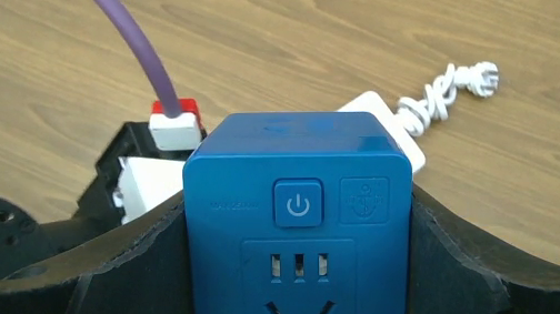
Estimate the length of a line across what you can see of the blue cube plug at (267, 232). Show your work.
Physical span ≈ 5.7 cm
Edge pixels: (188, 234), (408, 231)
Span in the image = √((408 - 188)² + (234 - 231)²) = 220 px
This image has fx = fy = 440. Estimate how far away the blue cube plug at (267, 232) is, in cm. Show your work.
Depth = focal length × physical span / span in the image = 440 × 5.7 / 220 = 11.4 cm
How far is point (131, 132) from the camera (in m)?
0.24
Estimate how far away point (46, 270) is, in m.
0.08
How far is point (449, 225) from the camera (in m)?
0.10
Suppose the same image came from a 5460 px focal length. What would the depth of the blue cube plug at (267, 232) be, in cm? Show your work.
Depth = focal length × physical span / span in the image = 5460 × 5.7 / 220 = 141.5 cm
